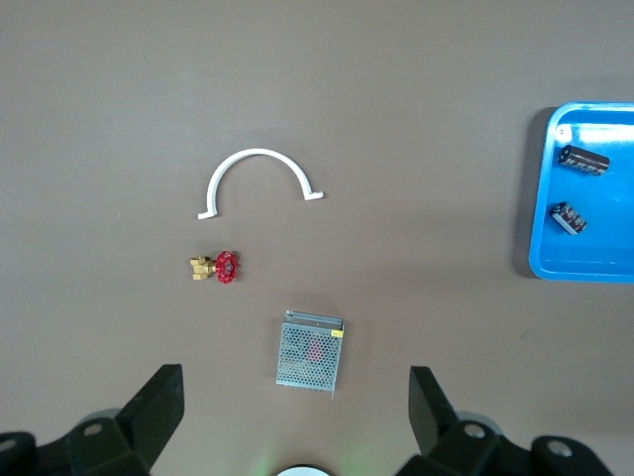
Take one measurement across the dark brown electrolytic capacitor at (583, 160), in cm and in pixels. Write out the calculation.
Real span ≈ 6.8 cm
Opposite edges: (560, 152), (607, 168)
Span in pixels = √((607 − 560)² + (168 − 152)²) = 50 px
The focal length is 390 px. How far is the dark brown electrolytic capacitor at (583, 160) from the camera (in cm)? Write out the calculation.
Distance = focal length × real span ÷ span in pixels = 390 × 6.8 ÷ 50 = 53.0 cm
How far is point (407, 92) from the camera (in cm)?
57.8
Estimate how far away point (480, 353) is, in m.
0.65
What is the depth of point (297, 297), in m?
0.65
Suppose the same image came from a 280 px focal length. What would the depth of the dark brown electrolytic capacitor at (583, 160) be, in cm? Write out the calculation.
Distance = focal length × real span ÷ span in pixels = 280 × 6.8 ÷ 50 = 38.1 cm
